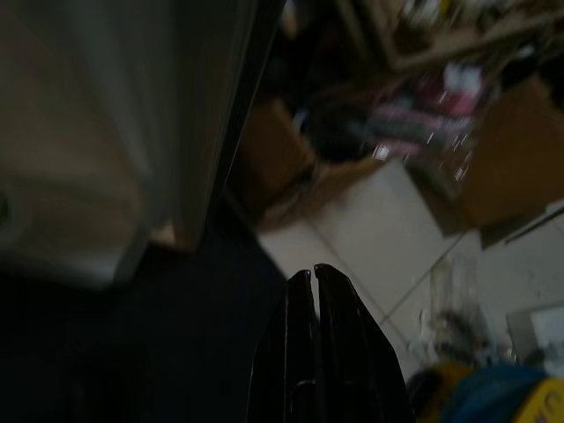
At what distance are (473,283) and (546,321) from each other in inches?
6.35

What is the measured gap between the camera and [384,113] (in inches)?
16.99

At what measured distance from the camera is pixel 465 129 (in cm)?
42.5

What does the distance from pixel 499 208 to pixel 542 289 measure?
0.817ft

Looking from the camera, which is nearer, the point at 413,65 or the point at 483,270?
the point at 413,65

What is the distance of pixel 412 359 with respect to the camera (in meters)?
0.747

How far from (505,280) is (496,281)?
2.6 centimetres

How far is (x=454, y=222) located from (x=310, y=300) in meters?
0.879

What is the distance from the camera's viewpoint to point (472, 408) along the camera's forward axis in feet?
1.802

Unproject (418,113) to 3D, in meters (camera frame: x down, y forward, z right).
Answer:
(-0.115, 0.426, 0.165)

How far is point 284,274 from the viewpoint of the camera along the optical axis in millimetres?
721

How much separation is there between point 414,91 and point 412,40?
0.280 feet

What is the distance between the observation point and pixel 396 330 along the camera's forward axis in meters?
0.759

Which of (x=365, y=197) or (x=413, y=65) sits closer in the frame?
(x=413, y=65)

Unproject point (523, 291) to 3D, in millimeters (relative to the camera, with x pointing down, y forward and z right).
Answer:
(196, 844, 578)

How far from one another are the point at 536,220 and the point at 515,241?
69 millimetres

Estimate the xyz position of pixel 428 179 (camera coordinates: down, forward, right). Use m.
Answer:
(-0.073, 0.880, 0.367)

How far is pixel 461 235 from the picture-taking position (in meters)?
0.859

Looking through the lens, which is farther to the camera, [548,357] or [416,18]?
[548,357]

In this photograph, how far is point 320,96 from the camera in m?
0.427

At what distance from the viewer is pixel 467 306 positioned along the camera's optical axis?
0.799 meters
